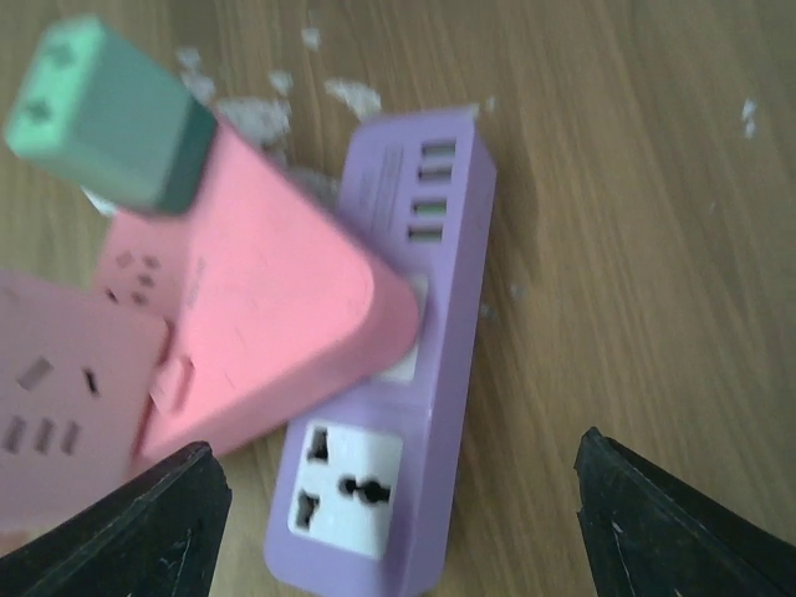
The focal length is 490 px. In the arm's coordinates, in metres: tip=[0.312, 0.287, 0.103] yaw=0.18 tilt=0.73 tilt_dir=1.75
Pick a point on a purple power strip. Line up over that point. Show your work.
Purple power strip: pixel (363, 496)
Going straight down, the gripper lands at: (402, 458)
Error right in the image ~ -0.011 m
Error up in the image ~ -0.011 m
Image right, in the arm's axes = (cos(yaw), sin(yaw)) = (cos(0.18), sin(0.18)) = (0.984, 0.179)
Image up, in the arm's axes = (-sin(yaw), cos(yaw)) = (-0.179, 0.984)
Move = error right * image right + error up * image up = -0.011 * (0.984, 0.179) + (-0.011) * (-0.179, 0.984) = (-0.009, -0.013) m
Target = tip + move = (0.312, 0.287) + (-0.009, -0.013) = (0.303, 0.274) m
Length of the move = sqrt((-0.009)**2 + (-0.013)**2) = 0.016 m
Lined up before the move (within 0.02 m)? 0.016 < 0.02, so yes
